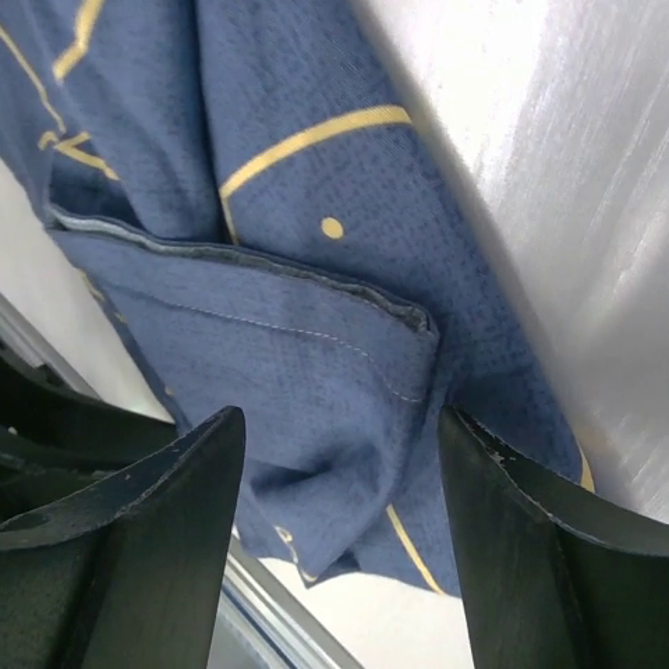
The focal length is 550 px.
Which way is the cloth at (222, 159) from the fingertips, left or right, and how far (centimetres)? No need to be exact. Roughly 3 centimetres left.
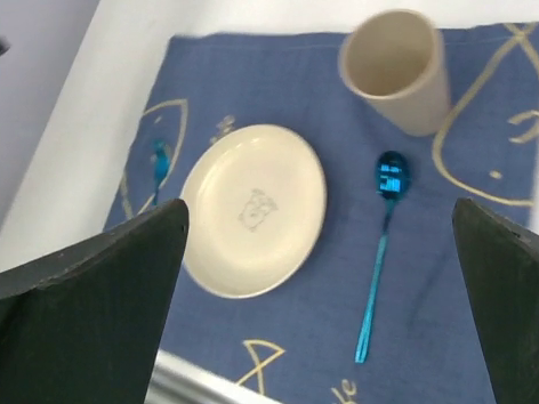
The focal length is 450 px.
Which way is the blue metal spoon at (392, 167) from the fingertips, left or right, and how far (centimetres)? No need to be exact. Roughly 7 centimetres right.
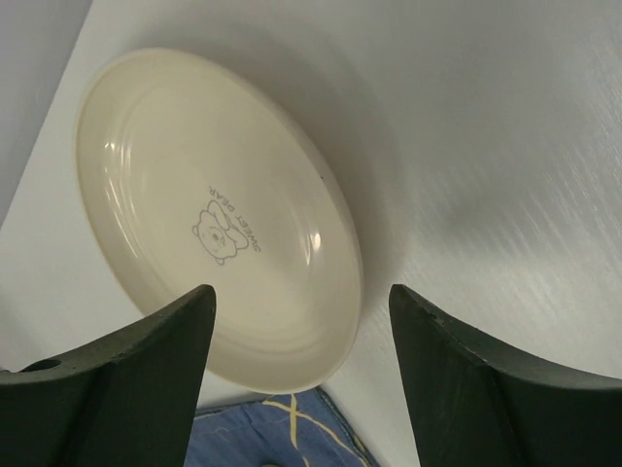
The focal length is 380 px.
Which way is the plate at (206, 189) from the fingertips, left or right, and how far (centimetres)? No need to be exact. Roughly 6 centimetres left.
